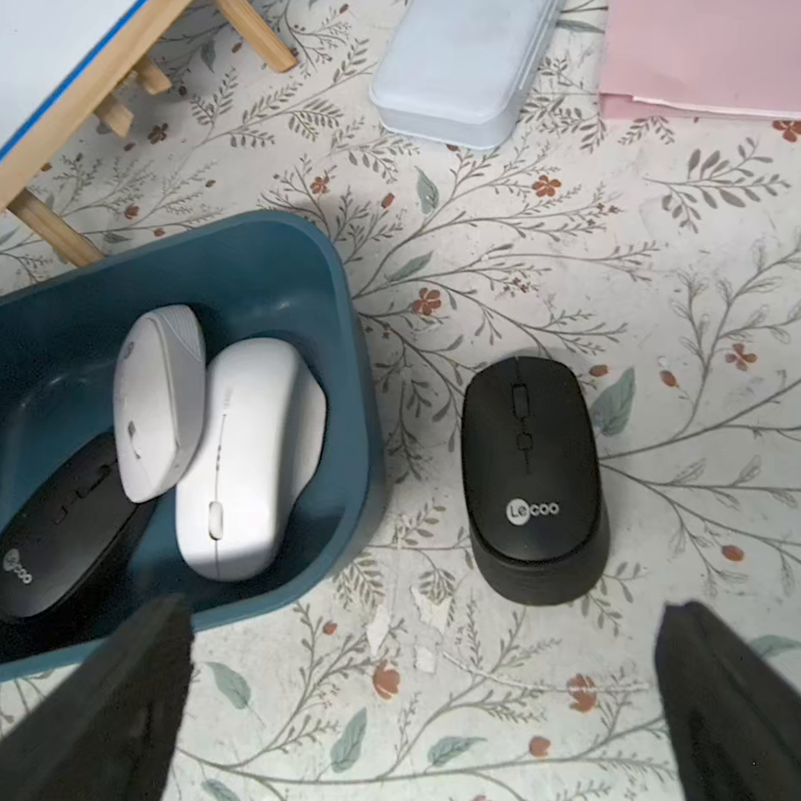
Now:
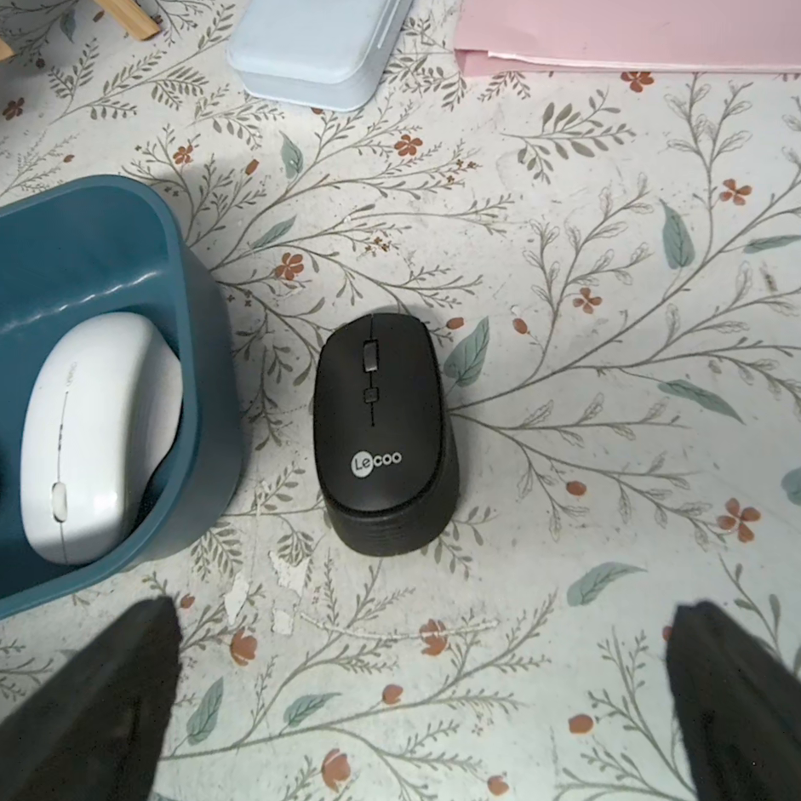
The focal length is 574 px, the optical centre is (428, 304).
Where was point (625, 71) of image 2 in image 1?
[777, 120]
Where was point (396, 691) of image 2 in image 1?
[543, 744]
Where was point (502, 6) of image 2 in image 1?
[648, 51]
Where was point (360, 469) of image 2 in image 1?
[516, 516]
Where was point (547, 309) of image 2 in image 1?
[697, 363]
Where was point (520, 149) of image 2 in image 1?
[664, 195]
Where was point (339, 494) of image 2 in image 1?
[492, 540]
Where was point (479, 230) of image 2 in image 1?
[622, 276]
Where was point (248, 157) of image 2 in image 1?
[384, 190]
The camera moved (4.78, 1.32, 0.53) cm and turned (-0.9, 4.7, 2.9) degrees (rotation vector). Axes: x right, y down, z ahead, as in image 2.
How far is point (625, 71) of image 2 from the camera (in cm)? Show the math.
Match in image 1: (777, 120)
Lens distortion: small, but non-square pixels can throw off triangulation
Estimated depth ≈ 30.9 cm
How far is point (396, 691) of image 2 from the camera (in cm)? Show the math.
Match in image 1: (543, 744)
Lens distortion: small, but non-square pixels can throw off triangulation
Estimated depth ≈ 22.8 cm
